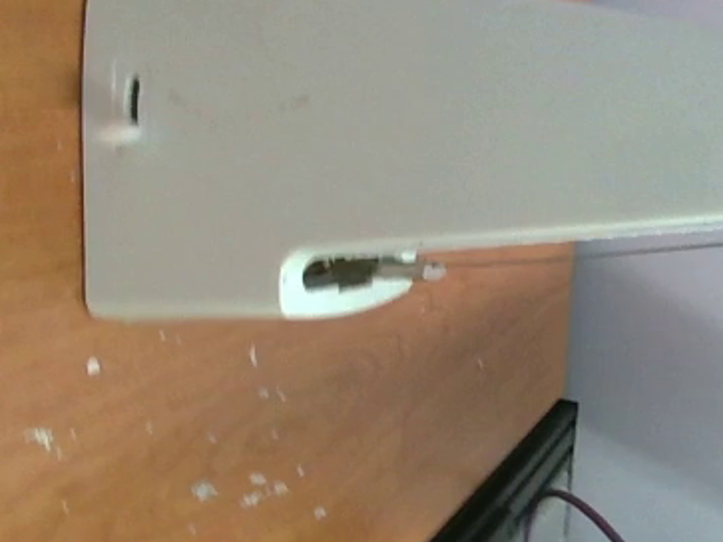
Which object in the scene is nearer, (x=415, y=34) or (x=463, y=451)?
(x=415, y=34)

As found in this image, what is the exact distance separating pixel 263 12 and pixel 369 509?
11.11 inches

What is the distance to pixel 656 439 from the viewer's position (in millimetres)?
748

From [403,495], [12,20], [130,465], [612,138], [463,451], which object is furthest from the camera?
[463,451]

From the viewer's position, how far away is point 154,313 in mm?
217

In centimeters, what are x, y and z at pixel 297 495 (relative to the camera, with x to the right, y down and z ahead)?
(-2.8, 9.9, 33.8)

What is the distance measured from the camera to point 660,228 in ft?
0.545

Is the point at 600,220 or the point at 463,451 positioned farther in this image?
the point at 463,451

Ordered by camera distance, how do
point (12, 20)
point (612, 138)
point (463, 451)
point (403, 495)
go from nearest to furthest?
point (612, 138) → point (12, 20) → point (403, 495) → point (463, 451)

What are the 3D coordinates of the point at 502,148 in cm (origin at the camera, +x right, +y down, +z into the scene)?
(3.1, -2.6, 17.4)

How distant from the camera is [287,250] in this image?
0.196m

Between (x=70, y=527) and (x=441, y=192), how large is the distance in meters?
0.148

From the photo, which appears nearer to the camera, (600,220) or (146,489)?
(600,220)

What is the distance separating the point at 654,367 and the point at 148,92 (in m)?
0.640

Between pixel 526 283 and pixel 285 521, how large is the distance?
0.331 metres

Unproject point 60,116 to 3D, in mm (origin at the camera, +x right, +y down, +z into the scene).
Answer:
(-82, -42, 212)

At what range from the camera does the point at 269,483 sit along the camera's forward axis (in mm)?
317

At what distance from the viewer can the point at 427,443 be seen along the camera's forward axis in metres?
0.463

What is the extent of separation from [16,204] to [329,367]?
18.0 cm

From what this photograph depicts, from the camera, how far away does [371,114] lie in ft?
0.607

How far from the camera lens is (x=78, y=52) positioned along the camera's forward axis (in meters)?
0.215

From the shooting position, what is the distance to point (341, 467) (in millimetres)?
371

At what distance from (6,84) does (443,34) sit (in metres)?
0.109
